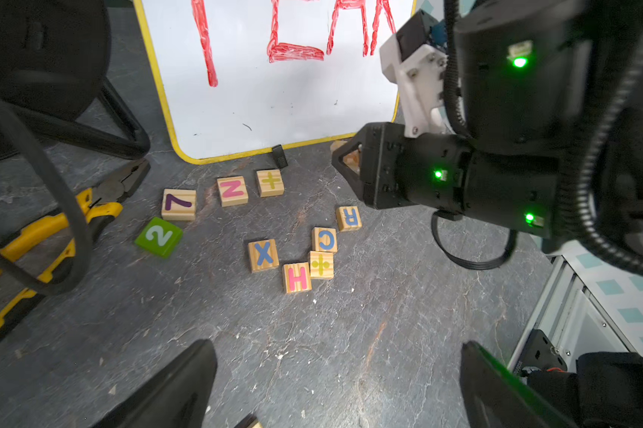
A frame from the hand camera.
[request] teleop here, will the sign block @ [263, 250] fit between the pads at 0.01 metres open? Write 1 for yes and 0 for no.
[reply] 0
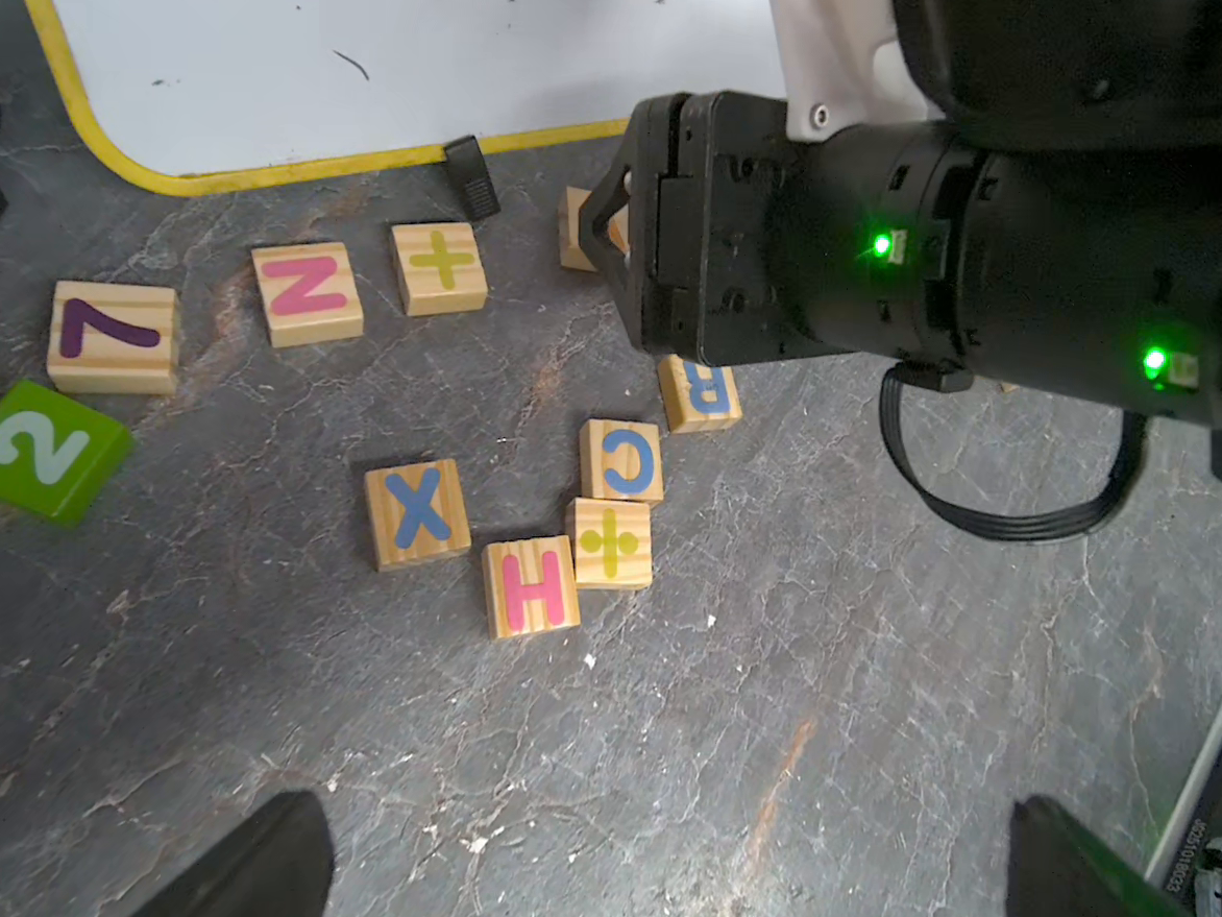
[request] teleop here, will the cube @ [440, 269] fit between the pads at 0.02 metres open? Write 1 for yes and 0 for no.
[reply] 0
